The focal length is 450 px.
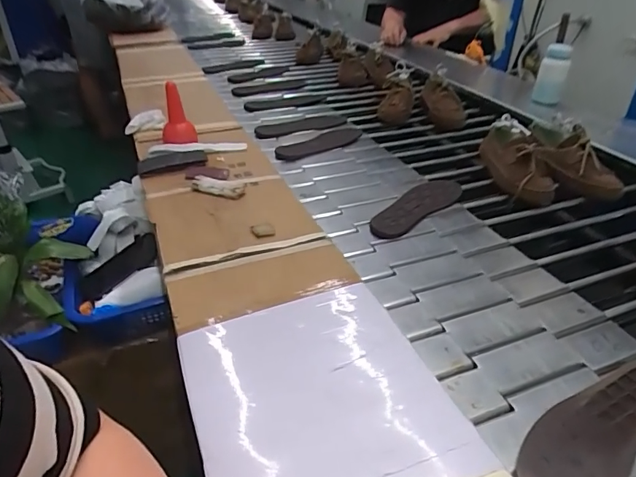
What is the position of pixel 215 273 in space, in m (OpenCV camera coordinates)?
(-0.143, 0.049, 0.633)

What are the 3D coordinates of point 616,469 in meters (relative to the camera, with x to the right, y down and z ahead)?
(0.293, 0.226, 0.444)

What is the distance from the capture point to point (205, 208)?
0.770 meters

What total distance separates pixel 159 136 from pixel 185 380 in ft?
2.331

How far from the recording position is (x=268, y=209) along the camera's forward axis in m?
0.750

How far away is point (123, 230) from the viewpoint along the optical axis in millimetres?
898

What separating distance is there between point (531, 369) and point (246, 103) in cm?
110.9

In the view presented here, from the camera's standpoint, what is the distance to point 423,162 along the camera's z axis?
103.3 centimetres

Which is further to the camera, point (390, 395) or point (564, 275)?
point (564, 275)

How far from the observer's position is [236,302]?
0.585 meters

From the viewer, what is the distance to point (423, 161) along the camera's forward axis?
3.399 feet

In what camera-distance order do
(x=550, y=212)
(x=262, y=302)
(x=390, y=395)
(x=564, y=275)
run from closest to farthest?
(x=390, y=395) → (x=262, y=302) → (x=564, y=275) → (x=550, y=212)

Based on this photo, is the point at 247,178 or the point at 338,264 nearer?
the point at 338,264

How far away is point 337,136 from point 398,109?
0.740 ft

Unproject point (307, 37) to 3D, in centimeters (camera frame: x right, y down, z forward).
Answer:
(-4.8, -95.9, 216.5)

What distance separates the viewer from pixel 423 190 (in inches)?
35.96

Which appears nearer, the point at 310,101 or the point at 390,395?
the point at 390,395

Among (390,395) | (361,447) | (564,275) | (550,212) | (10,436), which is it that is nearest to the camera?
(10,436)

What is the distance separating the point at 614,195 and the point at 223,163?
2.541 feet

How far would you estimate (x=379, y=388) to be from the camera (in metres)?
0.474

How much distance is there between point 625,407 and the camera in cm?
50.0

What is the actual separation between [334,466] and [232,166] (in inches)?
25.06

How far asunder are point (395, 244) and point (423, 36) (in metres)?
1.612
